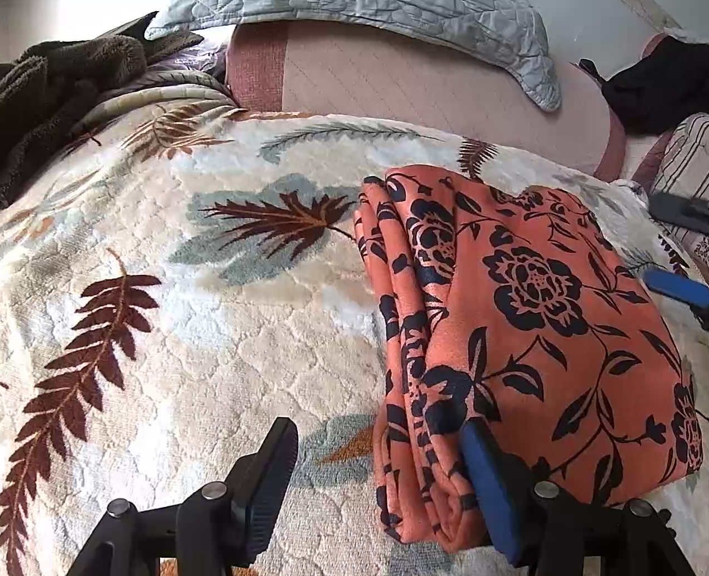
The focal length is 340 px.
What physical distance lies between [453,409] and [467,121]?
532 mm

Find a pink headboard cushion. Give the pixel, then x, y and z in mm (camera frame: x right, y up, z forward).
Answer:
(378,76), at (31, 331, 458)

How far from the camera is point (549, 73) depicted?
41.3 centimetres

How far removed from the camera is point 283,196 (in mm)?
284

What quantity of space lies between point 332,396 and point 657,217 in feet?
2.553

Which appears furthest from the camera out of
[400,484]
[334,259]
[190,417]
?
[334,259]

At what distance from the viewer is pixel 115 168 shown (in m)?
0.274

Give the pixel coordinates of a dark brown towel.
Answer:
(28, 99)

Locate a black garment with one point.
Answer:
(679,87)

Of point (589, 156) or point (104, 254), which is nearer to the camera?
point (104, 254)

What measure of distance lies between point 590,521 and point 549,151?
25.86 inches

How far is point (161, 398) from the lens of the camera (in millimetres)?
150

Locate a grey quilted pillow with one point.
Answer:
(368, 4)

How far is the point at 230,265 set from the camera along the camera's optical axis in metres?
0.220

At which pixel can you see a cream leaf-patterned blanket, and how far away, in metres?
(200, 343), 0.176 metres

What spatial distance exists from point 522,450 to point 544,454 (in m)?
0.012

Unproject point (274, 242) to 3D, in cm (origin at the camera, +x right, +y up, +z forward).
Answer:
(-5.8, 3.4, 24.2)

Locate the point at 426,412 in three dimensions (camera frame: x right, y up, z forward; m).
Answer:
(0.027, -0.047, 0.121)

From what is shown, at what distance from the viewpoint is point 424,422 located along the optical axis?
12.2 cm

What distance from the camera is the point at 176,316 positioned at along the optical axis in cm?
18.5

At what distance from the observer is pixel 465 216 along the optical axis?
21.8 centimetres

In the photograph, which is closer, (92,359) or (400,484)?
(400,484)
